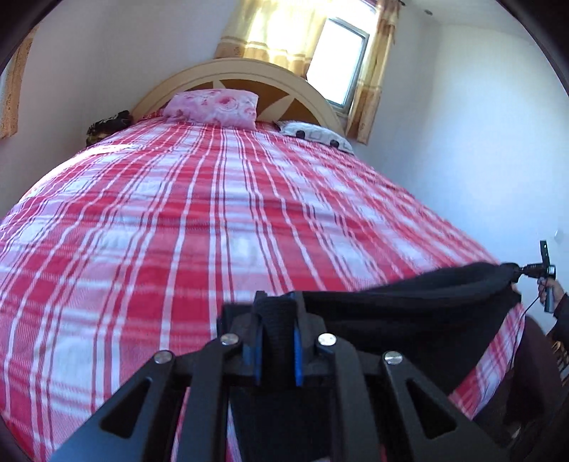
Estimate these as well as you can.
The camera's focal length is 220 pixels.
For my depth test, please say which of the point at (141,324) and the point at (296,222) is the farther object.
It's the point at (296,222).
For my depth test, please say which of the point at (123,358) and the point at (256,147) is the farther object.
It's the point at (256,147).
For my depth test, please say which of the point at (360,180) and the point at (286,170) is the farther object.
It's the point at (360,180).
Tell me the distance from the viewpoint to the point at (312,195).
Estimated at 48.0cm.
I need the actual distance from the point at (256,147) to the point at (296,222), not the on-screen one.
~55.9cm
